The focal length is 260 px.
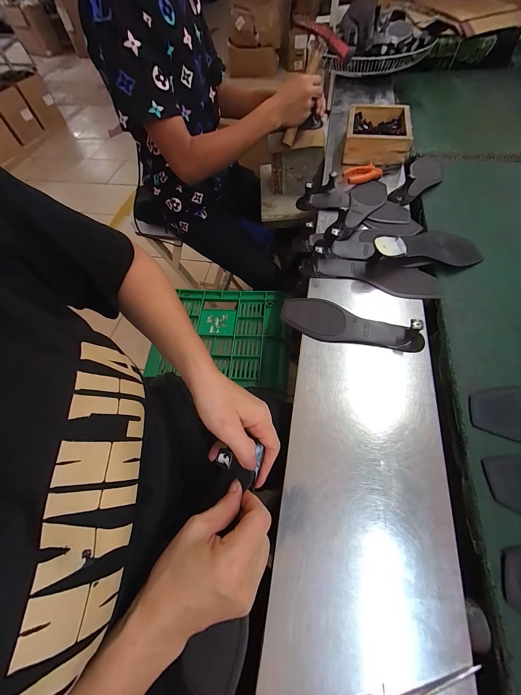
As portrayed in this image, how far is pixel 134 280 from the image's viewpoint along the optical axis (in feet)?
1.042

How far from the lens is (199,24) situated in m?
0.654

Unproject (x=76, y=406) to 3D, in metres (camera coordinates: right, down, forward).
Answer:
(-0.132, 0.042, 0.185)

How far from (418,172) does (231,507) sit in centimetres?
82.7

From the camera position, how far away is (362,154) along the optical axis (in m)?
0.652

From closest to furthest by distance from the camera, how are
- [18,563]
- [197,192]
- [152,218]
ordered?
[18,563] → [197,192] → [152,218]

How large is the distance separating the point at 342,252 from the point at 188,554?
1.677 ft

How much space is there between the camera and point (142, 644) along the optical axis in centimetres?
18.9

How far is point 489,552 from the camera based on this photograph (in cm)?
29.3

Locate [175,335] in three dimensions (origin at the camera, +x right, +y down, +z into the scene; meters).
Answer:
(-0.099, -0.014, 0.297)

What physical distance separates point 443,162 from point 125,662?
41.43 inches

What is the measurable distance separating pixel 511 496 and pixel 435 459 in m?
0.099

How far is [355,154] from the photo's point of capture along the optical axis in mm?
653

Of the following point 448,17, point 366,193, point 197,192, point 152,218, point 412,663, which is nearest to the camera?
point 412,663

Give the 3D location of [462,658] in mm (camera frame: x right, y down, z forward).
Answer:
(193, 296, 245)

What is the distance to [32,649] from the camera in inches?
5.41

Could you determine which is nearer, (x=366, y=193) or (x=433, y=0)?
(x=366, y=193)

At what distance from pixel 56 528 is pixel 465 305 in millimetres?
616

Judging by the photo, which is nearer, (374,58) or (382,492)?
(382,492)

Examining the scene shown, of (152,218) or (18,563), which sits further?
(152,218)

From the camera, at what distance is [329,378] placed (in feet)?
1.278

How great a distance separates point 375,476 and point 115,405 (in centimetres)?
30.7

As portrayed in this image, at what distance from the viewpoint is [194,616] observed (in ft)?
0.635
